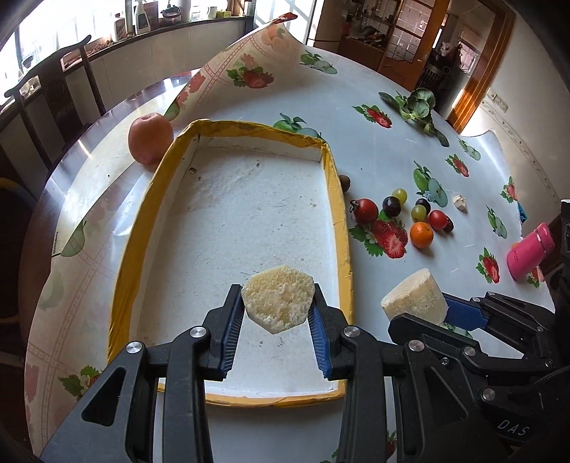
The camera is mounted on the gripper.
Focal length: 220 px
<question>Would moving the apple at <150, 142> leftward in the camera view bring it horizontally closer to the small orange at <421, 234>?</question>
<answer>no</answer>
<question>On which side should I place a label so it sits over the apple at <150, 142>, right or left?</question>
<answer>left</answer>
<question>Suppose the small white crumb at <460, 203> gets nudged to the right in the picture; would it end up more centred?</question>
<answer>no</answer>
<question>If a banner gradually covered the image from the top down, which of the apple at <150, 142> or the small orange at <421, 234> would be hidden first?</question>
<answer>the apple</answer>
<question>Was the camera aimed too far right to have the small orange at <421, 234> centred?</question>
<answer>no</answer>
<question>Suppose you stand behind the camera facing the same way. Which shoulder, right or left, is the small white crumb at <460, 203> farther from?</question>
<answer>left</answer>
